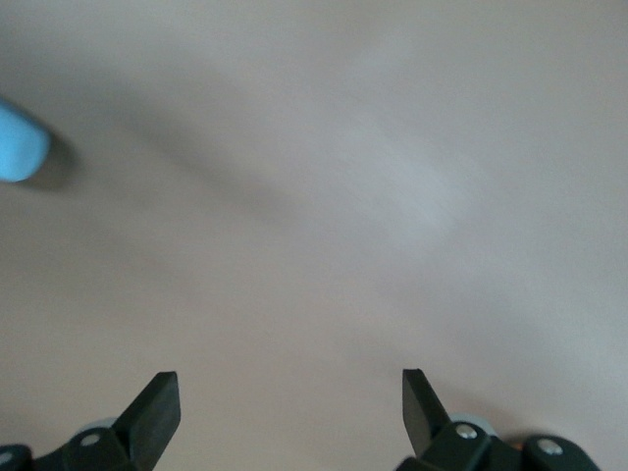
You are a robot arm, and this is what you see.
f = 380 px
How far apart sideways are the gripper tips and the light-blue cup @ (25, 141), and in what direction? Maybe 0.240 metres to the left.
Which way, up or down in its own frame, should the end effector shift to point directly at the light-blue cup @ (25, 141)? It's up.
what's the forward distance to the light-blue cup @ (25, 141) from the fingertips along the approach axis About 0.180 metres.
